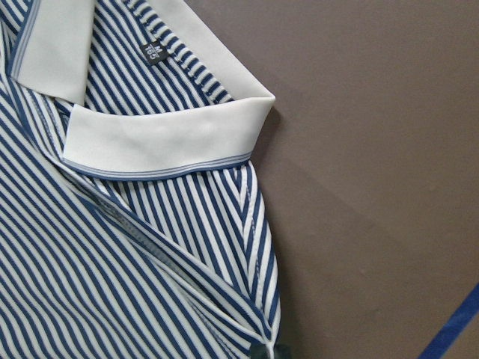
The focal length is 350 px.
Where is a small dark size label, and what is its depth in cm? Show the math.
Position in the image: (153, 51)
Edges: (150, 41), (160, 61)
Size in pixels = √((160 - 150)² + (61 - 41)²) = 22 px
True size ≈ 1.5 cm
Distance from the camera = focal length · true size / size in pixels = 350 · 1.5 / 22 = 23.9 cm
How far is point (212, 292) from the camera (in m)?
0.198
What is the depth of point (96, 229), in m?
0.209
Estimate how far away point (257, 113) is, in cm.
21.1
